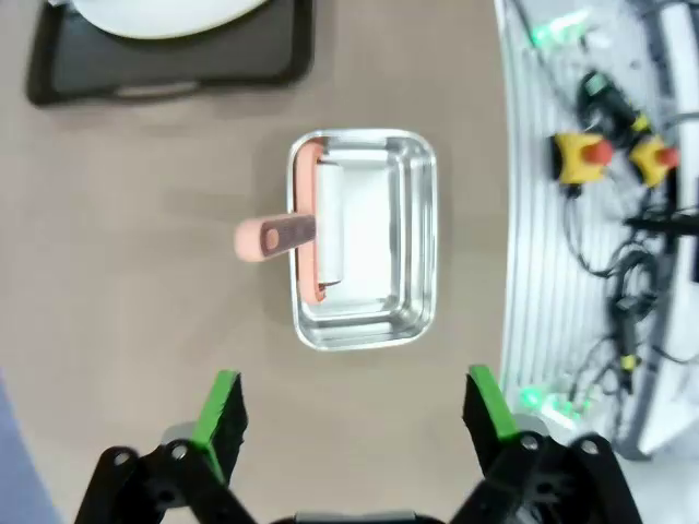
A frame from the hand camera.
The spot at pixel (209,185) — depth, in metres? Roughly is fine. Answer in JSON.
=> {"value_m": 0.34}
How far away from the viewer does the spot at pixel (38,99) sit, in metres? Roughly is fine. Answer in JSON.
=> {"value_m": 0.27}
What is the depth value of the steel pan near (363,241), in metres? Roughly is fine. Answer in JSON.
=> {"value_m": 0.38}
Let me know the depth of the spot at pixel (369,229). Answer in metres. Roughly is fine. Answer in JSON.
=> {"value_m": 0.38}
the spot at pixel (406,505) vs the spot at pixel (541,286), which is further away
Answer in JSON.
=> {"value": "spot at pixel (541,286)"}
